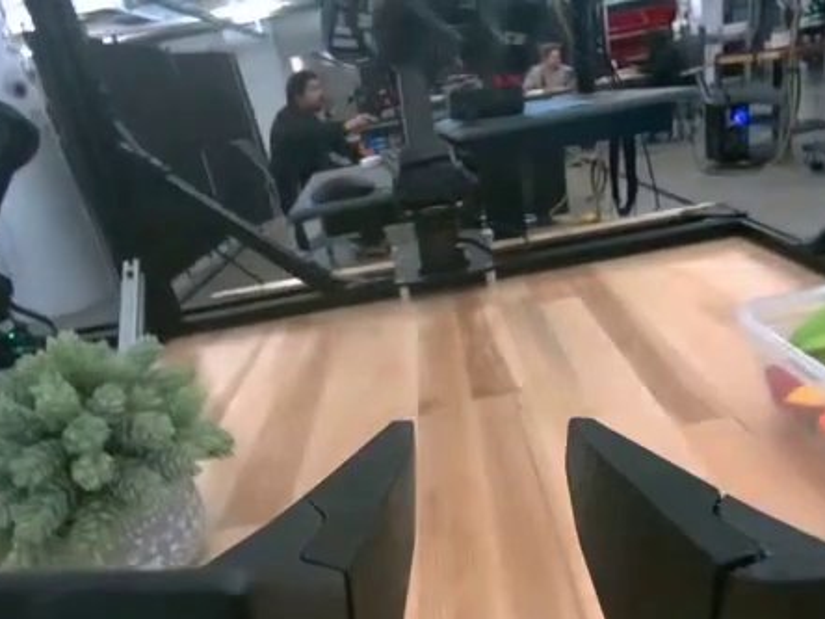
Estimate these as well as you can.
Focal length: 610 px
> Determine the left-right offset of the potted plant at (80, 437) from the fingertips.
18.0 cm left.
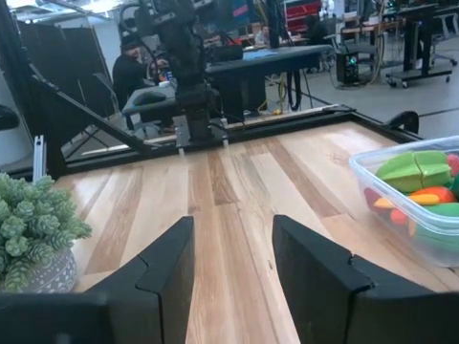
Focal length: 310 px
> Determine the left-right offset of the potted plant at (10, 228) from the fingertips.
19.0 cm left.
